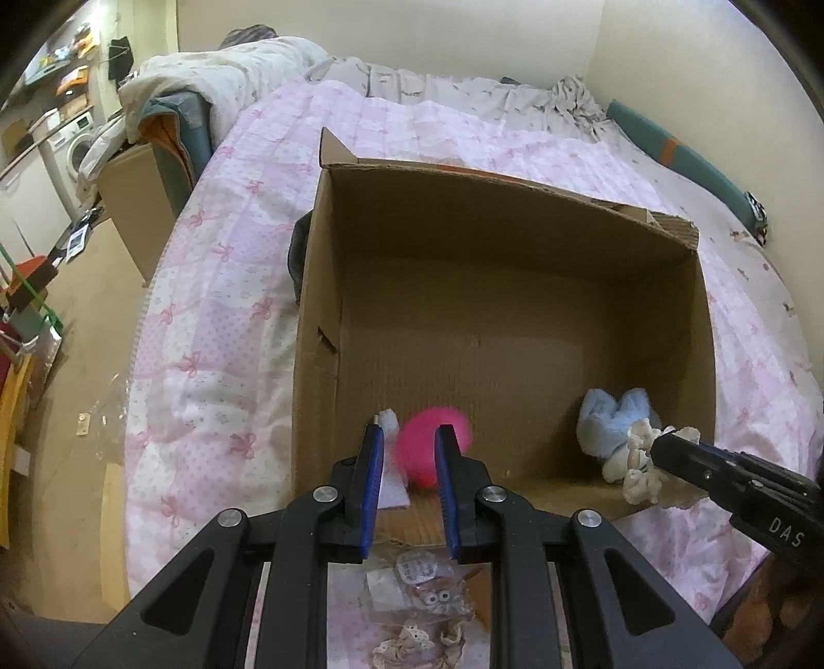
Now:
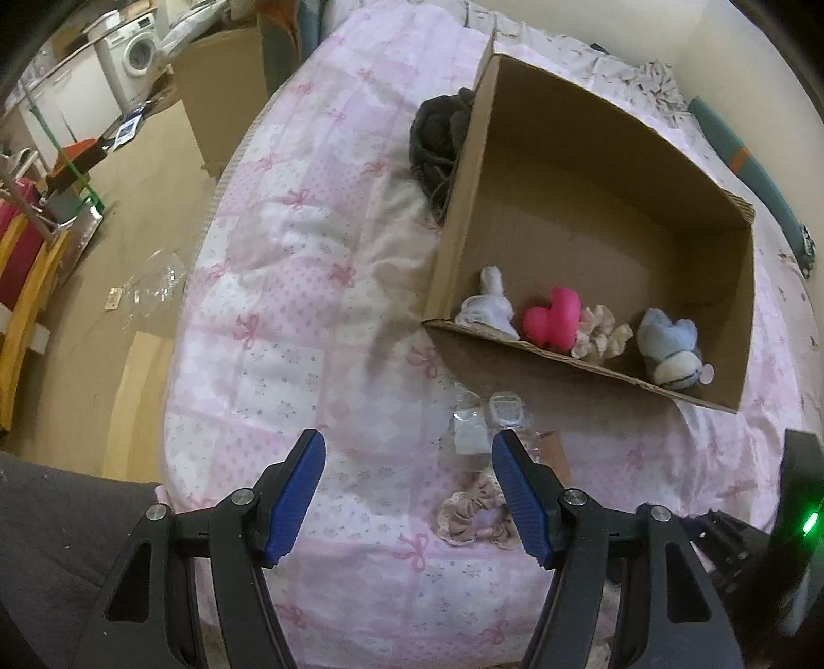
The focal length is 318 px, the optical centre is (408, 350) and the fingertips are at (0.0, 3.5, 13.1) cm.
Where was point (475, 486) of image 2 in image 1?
[398, 639]
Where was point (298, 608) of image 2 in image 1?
out of view
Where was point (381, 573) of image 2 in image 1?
out of view
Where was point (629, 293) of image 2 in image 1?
[560, 382]
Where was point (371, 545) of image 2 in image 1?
out of view
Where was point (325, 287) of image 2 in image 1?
[223, 466]
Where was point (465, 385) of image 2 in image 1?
[371, 550]
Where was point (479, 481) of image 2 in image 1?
[400, 635]
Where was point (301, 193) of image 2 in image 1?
[193, 357]
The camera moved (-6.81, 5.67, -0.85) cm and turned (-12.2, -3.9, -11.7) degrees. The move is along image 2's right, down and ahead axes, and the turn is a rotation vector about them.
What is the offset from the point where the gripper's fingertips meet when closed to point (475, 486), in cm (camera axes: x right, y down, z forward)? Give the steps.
Same point in image 1: (398, 639)
Lens distortion: too large to triangulate
Estimated depth ≈ 18.3 cm
Right of the camera ≈ 4.2 cm
Down from the camera ≈ 8.6 cm
Offset = (right, down, depth) - fingertips = (4.2, 8.6, 18.3) - (0.0, 3.5, 13.1) = (4.2, 5.1, 5.2) cm
Between the fingers? no
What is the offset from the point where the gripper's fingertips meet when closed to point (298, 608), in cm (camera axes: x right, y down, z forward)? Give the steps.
Same point in image 1: out of view, so can't triangulate
Estimated depth ≈ 13.6 cm
Right of the camera ≈ -6.7 cm
Down from the camera ≈ 15.7 cm
Offset = (right, down, depth) - fingertips = (-6.7, 15.7, 13.6) - (0.0, 3.5, 13.1) = (-6.7, 12.2, 0.5) cm
Between the fingers? no
